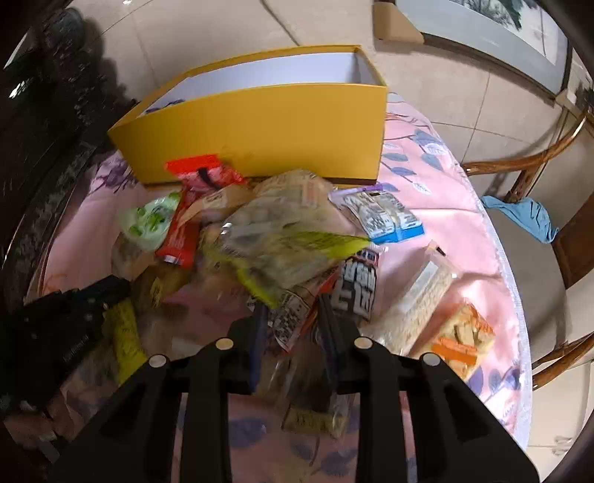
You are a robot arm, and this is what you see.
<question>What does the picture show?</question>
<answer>A black gripper reaches over a pile of packaged snacks on a pink patterned tablecloth, with an open yellow box behind them and a wooden chair to the right.</answer>
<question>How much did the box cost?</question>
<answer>Can't tell from the photo.</answer>
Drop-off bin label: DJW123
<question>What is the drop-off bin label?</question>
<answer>The drop-off bin label is DJW123.</answer>
<question>So is the yellow-green bag at (x=290, y=253) further from the camera than 8 cm, would you say? Reply YES or NO.</question>
<answer>YES</answer>
<question>What's the distance between the yellow box at (x=260, y=126) and the printed wrapper at (x=293, y=316)? Answer in centimetres. Round it.</question>
<answer>16 cm</answer>
